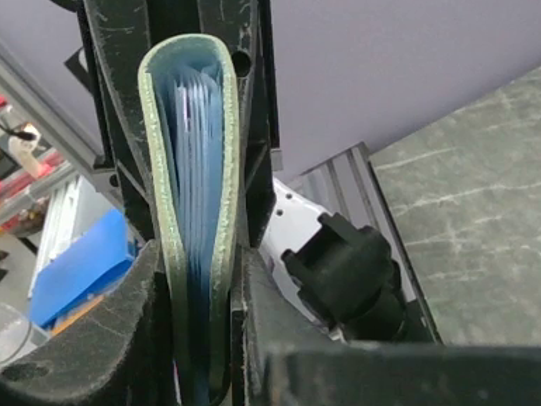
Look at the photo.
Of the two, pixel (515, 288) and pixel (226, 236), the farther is pixel (515, 288).
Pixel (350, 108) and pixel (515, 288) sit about 0.319m from each other.
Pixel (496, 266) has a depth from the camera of 0.607m.
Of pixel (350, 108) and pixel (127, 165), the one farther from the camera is pixel (350, 108).
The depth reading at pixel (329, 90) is 0.774m.
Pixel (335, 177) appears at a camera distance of 0.822m.
